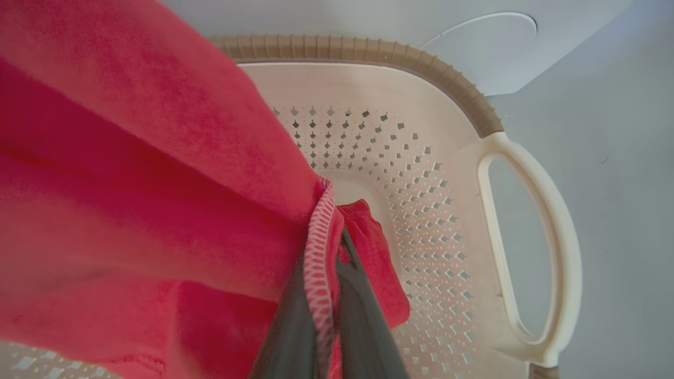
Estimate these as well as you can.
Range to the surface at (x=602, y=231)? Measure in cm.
About 26.0 cm.

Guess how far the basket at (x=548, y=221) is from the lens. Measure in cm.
9.9 cm or so.

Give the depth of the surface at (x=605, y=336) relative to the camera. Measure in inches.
Maybe 9.3 in.

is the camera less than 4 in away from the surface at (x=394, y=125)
no

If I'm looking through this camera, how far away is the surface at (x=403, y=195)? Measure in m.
Somewhere near 0.186 m.

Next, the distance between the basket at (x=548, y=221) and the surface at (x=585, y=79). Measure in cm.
I'd say 34.5 cm.

